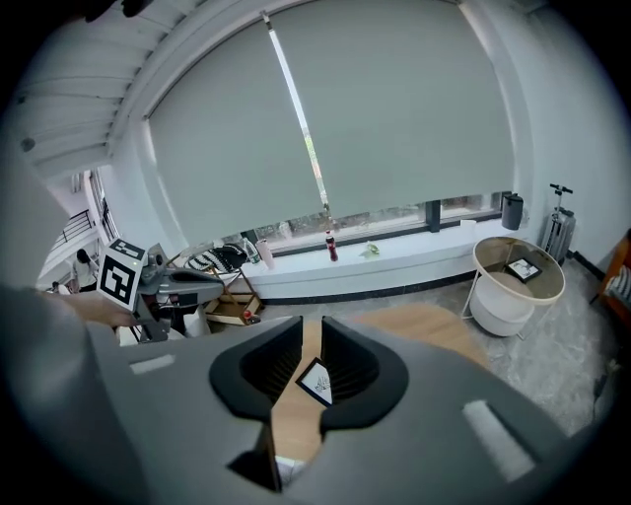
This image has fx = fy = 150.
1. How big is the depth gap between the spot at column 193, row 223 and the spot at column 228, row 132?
around 483 mm
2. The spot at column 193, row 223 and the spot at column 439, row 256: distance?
around 2331 mm
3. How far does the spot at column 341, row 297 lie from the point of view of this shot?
around 1219 mm
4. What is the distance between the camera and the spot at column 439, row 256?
around 881 mm
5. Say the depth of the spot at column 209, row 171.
around 1090 mm
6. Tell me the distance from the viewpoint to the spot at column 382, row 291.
around 1116 mm
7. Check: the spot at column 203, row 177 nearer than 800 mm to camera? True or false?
false
